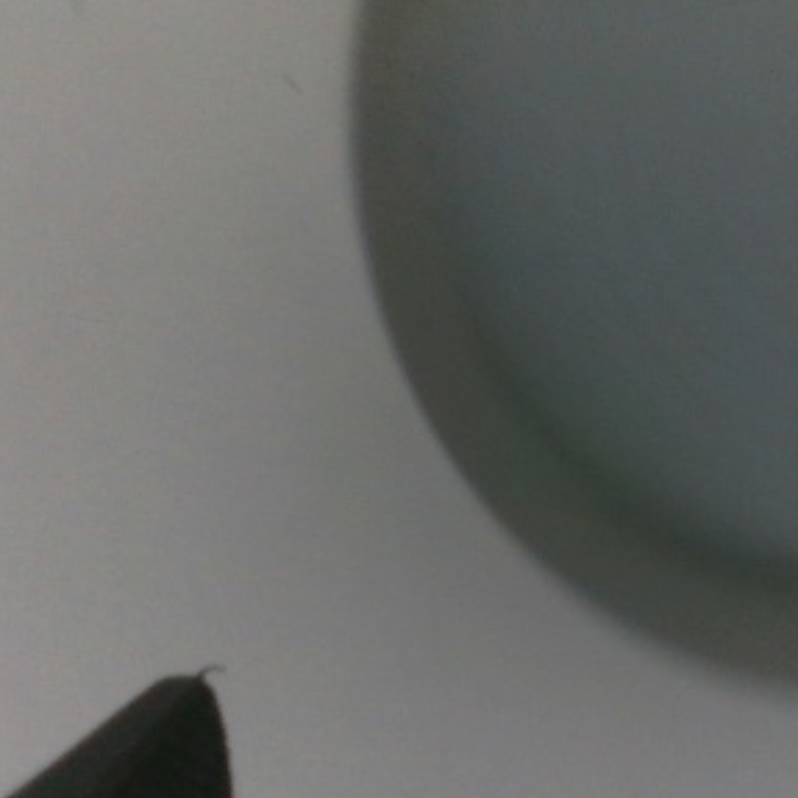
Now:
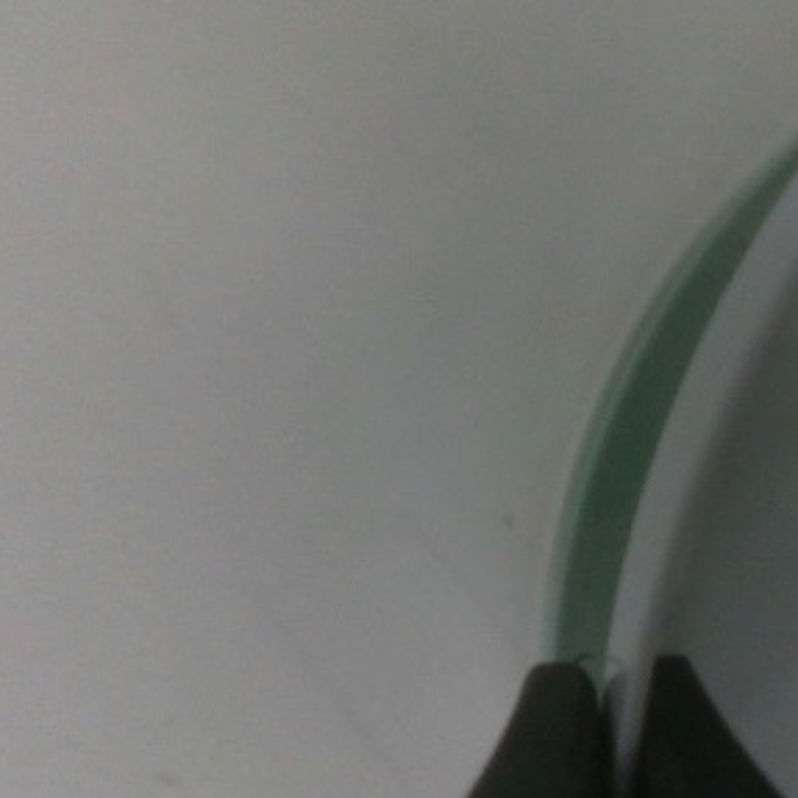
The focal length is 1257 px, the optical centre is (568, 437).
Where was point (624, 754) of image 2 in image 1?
on the gripper
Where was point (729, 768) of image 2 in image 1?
on the gripper
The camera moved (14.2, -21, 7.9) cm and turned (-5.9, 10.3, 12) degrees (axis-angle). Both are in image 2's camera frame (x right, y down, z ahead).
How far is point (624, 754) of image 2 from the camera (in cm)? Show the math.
In image 1: it moves with the camera, so can't triangulate
Depth by eye: about 11.0 cm
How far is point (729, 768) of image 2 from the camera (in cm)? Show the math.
In image 1: it moves with the camera, so can't triangulate
Depth by eye: about 9.5 cm
